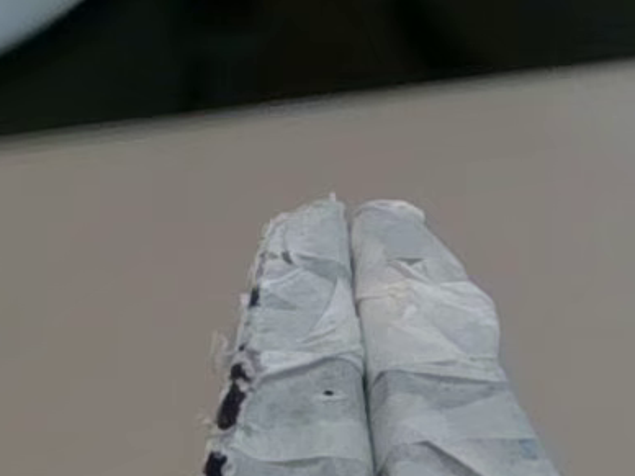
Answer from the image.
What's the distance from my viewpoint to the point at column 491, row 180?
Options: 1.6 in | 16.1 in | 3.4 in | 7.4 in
16.1 in
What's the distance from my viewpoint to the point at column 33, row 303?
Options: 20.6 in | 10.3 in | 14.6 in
14.6 in
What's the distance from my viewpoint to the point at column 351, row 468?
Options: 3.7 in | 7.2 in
3.7 in
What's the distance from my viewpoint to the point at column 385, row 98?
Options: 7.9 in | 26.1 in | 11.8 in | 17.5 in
17.5 in
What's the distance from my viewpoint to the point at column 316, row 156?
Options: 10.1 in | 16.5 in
16.5 in
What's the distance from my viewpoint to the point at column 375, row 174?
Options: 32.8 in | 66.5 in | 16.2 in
16.2 in
